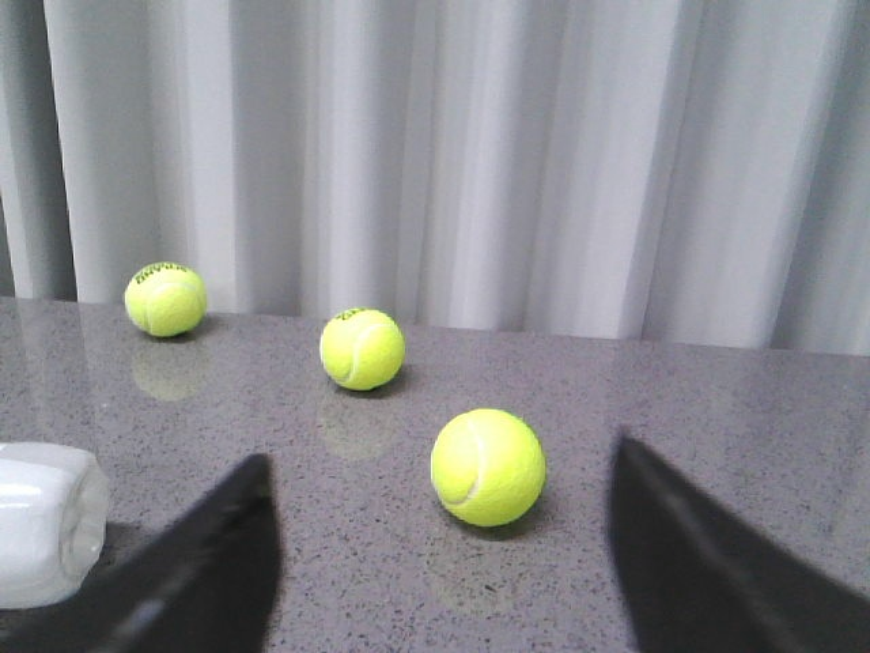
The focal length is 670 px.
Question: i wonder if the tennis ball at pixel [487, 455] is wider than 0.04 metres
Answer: yes

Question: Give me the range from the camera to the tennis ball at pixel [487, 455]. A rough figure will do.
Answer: 37 centimetres

